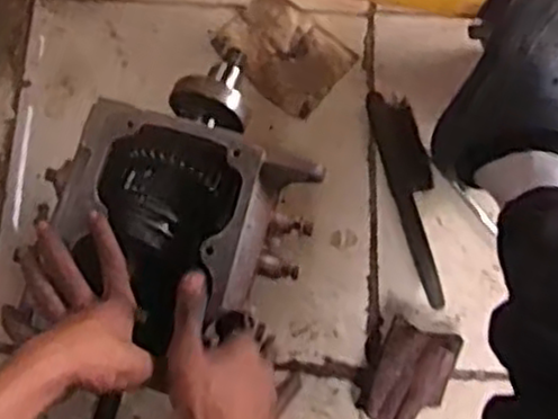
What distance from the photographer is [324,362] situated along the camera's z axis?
0.842 m

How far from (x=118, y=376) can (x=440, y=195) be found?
0.469 m

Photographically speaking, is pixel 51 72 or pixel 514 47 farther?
pixel 51 72

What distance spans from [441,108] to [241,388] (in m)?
0.444

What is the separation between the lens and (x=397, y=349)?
2.722 feet

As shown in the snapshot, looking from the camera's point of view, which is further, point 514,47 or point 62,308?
point 514,47

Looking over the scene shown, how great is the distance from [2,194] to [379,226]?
1.345ft

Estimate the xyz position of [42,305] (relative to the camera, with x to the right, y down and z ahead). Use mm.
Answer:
(-178, 71, 595)

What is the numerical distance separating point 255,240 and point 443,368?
265 millimetres

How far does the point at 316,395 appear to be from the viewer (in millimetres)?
832

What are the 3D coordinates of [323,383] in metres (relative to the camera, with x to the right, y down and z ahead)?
(0.042, 0.172, 0.836)

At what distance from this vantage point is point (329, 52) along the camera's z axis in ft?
3.009

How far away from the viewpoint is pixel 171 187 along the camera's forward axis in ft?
2.252

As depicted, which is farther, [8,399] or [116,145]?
[116,145]

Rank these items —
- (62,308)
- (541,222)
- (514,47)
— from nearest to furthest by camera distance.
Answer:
1. (62,308)
2. (541,222)
3. (514,47)

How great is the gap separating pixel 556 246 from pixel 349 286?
0.912 feet

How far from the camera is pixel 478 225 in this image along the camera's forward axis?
88.1 centimetres

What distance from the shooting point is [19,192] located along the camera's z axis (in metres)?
0.853

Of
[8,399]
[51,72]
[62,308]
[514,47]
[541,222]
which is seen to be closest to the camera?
[8,399]

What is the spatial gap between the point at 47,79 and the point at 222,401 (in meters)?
0.489

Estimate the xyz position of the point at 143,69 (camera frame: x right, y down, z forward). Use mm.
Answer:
(-157, -161, 896)

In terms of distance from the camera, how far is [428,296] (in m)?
0.851

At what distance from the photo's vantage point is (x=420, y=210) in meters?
0.882
